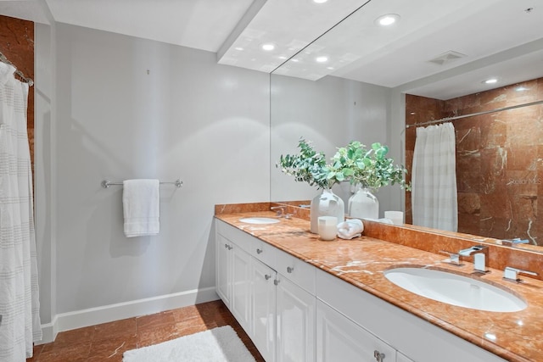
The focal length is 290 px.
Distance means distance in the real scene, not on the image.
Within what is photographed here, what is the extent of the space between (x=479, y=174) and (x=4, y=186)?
242 centimetres

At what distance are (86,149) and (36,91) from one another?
1.67 ft

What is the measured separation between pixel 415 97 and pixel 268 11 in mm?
1072

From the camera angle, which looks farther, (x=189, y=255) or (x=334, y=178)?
(x=189, y=255)

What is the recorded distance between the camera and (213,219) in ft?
9.12

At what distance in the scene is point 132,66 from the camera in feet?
8.05

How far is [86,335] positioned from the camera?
2.19 metres

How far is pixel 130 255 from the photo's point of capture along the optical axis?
246 centimetres

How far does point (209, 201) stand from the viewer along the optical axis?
276 cm

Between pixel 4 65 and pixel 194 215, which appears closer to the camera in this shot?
pixel 4 65

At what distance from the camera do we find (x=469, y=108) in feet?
4.18

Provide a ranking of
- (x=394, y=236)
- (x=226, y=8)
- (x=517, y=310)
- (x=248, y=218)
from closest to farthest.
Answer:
(x=517, y=310) < (x=394, y=236) < (x=226, y=8) < (x=248, y=218)

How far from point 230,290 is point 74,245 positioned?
130cm

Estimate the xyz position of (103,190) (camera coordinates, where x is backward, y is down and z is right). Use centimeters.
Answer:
(-238, 8, -139)

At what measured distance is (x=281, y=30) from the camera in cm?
209

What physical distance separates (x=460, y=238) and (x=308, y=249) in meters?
0.70

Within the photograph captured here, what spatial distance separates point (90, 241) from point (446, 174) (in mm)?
2566

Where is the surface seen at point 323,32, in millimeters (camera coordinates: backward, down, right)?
(-2117, -1095, 385)

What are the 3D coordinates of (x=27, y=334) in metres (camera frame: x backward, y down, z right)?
(-1.76, 0.94, -1.50)

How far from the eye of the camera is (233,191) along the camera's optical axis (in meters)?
2.86

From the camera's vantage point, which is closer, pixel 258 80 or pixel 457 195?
pixel 457 195

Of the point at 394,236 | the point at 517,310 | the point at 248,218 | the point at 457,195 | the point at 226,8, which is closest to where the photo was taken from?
the point at 517,310

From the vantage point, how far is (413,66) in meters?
1.56
